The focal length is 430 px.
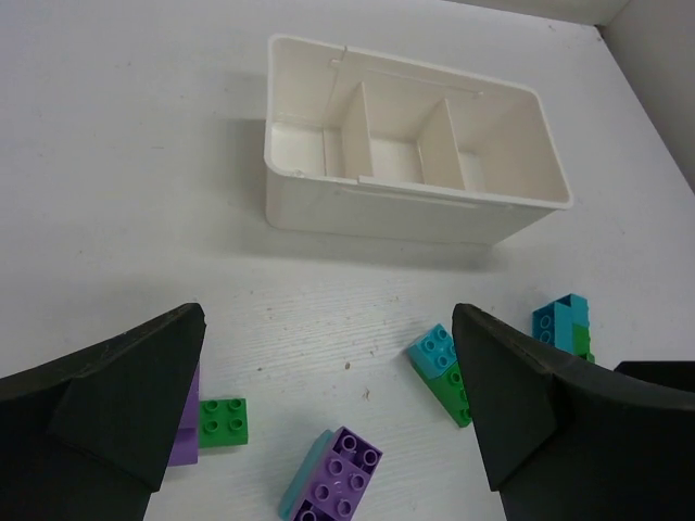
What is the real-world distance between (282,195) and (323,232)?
0.074 metres

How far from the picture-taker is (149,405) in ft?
0.350

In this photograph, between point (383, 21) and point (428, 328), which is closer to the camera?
point (428, 328)

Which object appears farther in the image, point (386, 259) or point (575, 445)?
point (386, 259)

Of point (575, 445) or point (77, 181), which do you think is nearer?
point (575, 445)

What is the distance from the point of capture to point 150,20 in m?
0.429

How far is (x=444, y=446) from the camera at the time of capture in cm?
34.2

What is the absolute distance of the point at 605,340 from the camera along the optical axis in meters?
0.441

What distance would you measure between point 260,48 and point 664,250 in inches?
21.50

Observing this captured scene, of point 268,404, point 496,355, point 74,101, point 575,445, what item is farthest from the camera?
point 74,101

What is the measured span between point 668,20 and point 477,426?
831 mm

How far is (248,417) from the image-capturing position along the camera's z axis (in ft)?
1.008

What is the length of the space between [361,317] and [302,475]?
0.135m

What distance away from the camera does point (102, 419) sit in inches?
3.38

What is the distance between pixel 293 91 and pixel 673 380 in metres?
0.367

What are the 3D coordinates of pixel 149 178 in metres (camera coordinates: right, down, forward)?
(-0.170, -0.075, 0.359)

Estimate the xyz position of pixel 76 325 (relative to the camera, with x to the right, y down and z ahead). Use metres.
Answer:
(-0.193, 0.041, 0.297)

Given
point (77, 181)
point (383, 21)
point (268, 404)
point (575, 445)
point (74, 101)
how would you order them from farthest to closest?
point (383, 21) → point (74, 101) → point (77, 181) → point (268, 404) → point (575, 445)

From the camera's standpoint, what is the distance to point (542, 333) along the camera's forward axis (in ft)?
1.320

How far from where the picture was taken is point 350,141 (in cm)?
40.9

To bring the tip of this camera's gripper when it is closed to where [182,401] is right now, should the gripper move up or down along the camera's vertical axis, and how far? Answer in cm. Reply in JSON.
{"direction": "down", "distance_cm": 2.5}

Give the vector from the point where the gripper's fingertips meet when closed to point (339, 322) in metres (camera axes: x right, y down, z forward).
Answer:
(-0.003, 0.031, 0.209)

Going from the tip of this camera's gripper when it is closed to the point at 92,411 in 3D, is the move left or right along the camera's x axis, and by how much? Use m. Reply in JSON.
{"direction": "left", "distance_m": 0.045}

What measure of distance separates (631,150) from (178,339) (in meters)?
0.685

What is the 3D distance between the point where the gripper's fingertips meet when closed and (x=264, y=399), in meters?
0.194

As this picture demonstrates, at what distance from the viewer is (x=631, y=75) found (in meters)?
0.715

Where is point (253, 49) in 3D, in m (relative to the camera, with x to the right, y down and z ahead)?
(-0.104, -0.235, 0.456)
